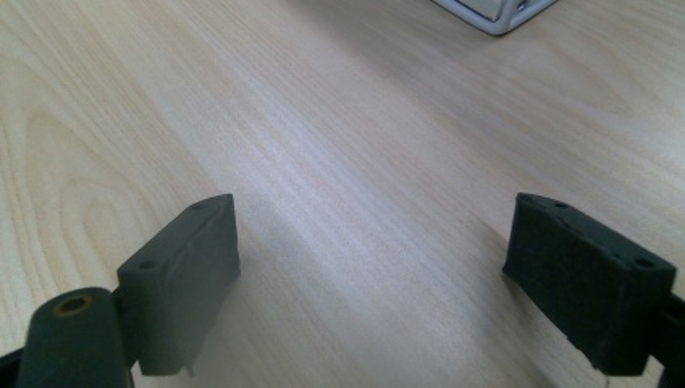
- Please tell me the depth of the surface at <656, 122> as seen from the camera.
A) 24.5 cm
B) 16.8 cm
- B)
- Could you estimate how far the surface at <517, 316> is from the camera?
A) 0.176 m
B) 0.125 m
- B)
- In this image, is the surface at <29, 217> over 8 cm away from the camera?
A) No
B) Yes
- B)
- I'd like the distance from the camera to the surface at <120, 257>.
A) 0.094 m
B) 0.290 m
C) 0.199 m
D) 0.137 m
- D)
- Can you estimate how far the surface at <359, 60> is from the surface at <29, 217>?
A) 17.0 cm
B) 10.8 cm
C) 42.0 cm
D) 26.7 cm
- A)
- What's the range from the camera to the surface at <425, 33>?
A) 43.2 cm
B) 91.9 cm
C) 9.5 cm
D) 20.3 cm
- D)
